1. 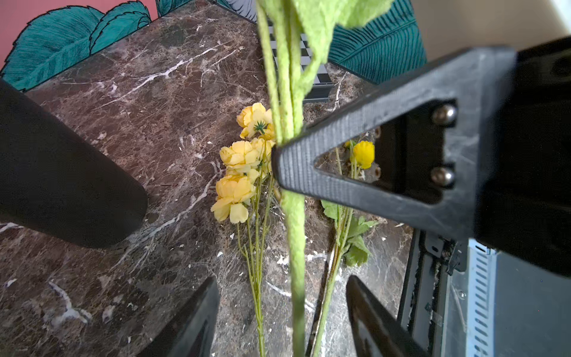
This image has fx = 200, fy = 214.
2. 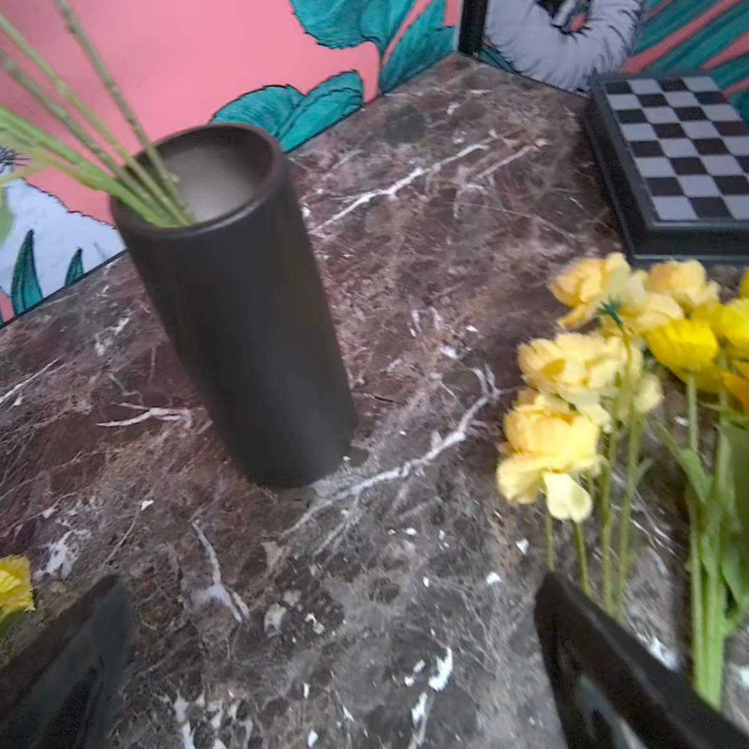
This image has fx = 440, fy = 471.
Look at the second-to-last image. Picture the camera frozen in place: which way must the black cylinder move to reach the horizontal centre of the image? Right.
